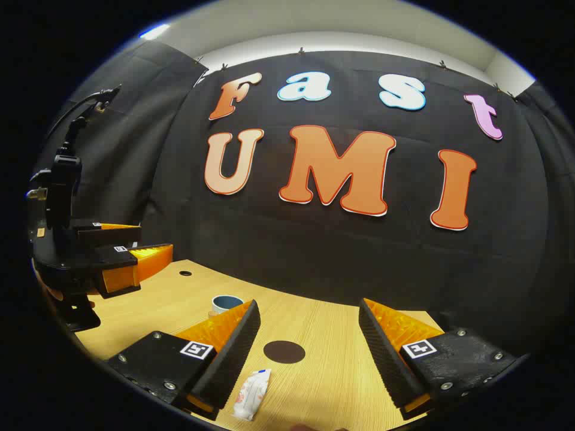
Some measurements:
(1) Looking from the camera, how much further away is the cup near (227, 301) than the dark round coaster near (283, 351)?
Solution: Approx. 7.8 centimeters
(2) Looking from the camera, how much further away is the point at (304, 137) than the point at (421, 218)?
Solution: Approx. 13.4 centimeters
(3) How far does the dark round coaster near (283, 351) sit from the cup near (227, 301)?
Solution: Approx. 19.3 centimeters
